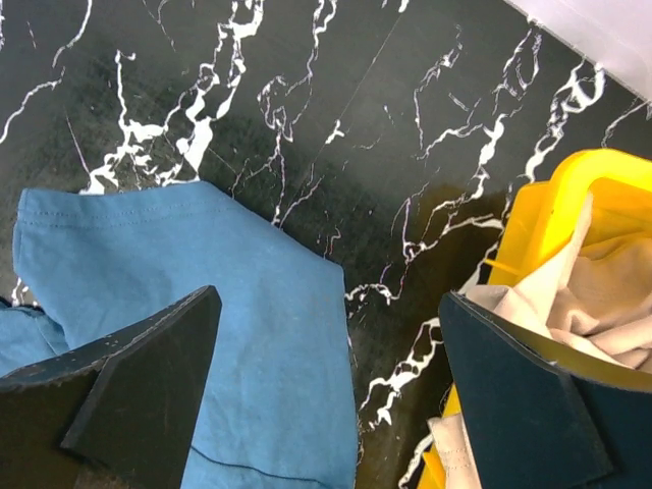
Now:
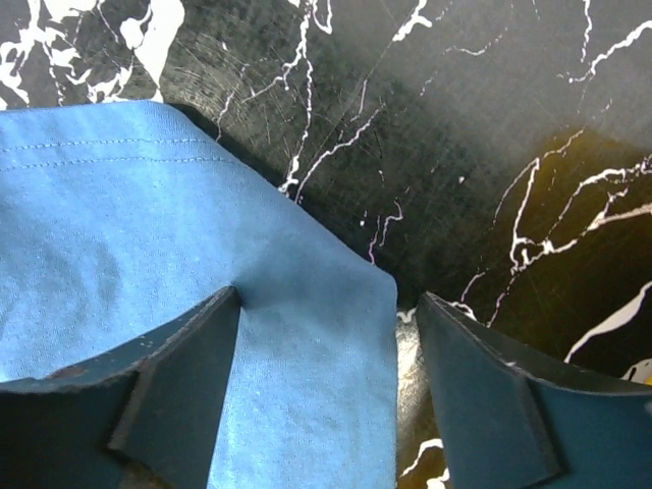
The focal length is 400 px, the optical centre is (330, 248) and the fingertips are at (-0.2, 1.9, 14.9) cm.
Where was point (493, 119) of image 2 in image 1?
[382, 179]
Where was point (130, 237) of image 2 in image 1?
[180, 264]
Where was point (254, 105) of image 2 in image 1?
[252, 180]
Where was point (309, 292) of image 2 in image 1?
[290, 284]
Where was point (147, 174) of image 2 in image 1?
[192, 223]
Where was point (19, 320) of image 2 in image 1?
[112, 318]
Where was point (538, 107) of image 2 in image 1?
[404, 172]
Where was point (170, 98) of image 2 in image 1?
[204, 178]
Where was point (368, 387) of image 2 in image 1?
[330, 344]
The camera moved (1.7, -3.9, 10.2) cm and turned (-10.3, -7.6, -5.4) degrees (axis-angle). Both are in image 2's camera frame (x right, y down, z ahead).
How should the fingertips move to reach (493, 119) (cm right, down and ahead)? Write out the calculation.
Match in image 1: (382, 179)
Lens distortion: small
Corrected for the turn = (382, 179) rotated by (10.3, 7.6, 5.4) degrees = (452, 107)
Disparity in x = 452 - 493 = -41 px
Pixels from centre = 452 - 330 = 122 px
Depth = (focal length * move right - pixels from centre * move ahead) / disparity = (400 * 1.7 - 122 * 10.2) / (-41) = (680 - 1244.4) / (-41) = -564.4 / (-41) = 13.8 cm
Right of the camera = (x - centre x) * depth / focal length = (493 - 330) * 13.8 / 400 = 5.6 cm
Down from the camera = (y - centre y) * depth / focal length = (119 - 248) * 13.8 / 400 = -4.5 cm
From the fingertips = (right, down, depth) - fingertips = (5.6, -4.5, 13.8) - (-0.2, 1.9, 14.9) = (5.8, -6.4, -1.1) cm
If I closed now, would that point be between the fingertips? no
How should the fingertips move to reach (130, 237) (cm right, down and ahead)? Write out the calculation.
Match in image 1: (180, 264)
Lens distortion: small
Corrected for the turn = (180, 264) rotated by (10.3, 7.6, 5.4) degrees = (239, 181)
Disparity in x = 239 - 130 = 109 px
Pixels from centre = 239 - 330 = -91 px
Depth = (focal length * move right - pixels from centre * move ahead) / disparity = (400 * 1.7 - (-91) * 10.2) / 109 = (680 - (-928.2)) / 109 = 1608.2 / 109 = 14.8 cm
Right of the camera = (x - centre x) * depth / focal length = (130 - 330) * 14.8 / 400 = -7.4 cm
Down from the camera = (y - centre y) * depth / focal length = (237 - 248) * 14.8 / 400 = -0.4 cm
From the fingertips = (right, down, depth) - fingertips = (-7.4, -0.4, 14.8) - (-0.2, 1.9, 14.9) = (-7.2, -2.3, -0.1) cm
If I closed now, would that point be between the fingertips? no
